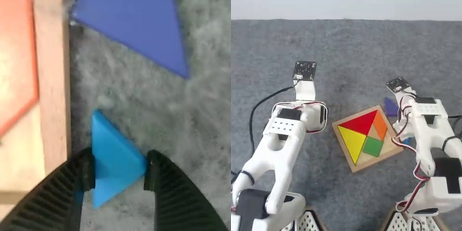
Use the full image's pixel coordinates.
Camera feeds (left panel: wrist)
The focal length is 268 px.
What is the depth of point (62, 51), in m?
0.102
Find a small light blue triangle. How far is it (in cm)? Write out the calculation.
Position in the image: (112, 153)
Opposite edges: (95, 159), (144, 157)
Span in the image = sqrt((144 - 95)**2 + (159 - 157)**2) = 49 px
True span ~ 2.3 cm
Depth = focal length * true span / span in the image = 268 * 2.3 / 49 = 12.6 cm
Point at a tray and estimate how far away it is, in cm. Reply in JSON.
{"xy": [51, 63], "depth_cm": 10.3}
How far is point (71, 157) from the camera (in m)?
0.118
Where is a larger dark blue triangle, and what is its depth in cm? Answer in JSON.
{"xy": [132, 16], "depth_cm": 10.1}
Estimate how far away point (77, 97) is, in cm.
11.5
